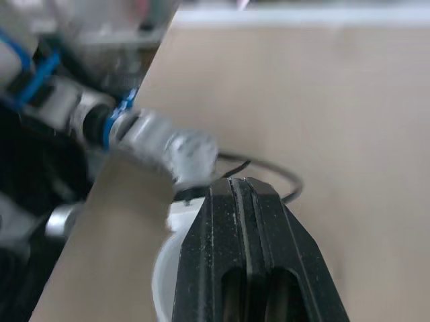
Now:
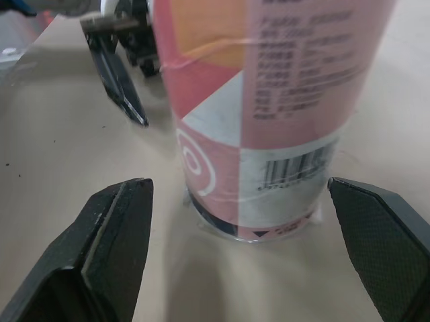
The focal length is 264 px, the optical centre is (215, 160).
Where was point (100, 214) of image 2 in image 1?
on the gripper
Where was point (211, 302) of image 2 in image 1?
out of view
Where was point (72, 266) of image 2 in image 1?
on the gripper
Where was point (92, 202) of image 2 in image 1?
on the gripper
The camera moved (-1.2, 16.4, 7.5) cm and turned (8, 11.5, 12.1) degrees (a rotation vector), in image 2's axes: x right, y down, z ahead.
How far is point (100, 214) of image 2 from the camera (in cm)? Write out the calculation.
Same point in image 1: it moves with the camera, so can't triangulate
Estimated depth ≈ 6.5 cm
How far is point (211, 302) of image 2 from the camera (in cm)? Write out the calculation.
Same point in image 1: out of view, so can't triangulate
Estimated depth ≈ 9.4 cm
